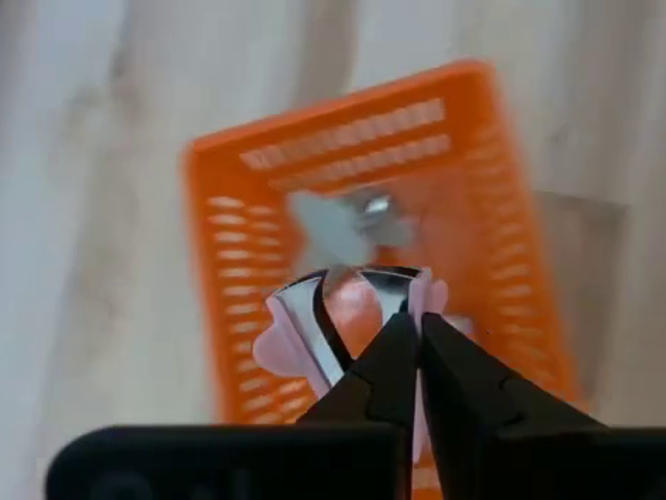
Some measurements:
1. Is the pink stapler remover located at [293, 331] in front of point [261, 299], as seen from the camera?
yep
2. Is point [16, 278] in front of point [507, 403], as seen from the camera?
nope
3. Is point [35, 109] in front of point [361, 434], as seen from the camera?
nope
4. Is point [54, 295] in front of point [409, 244], as seen from the camera?
nope
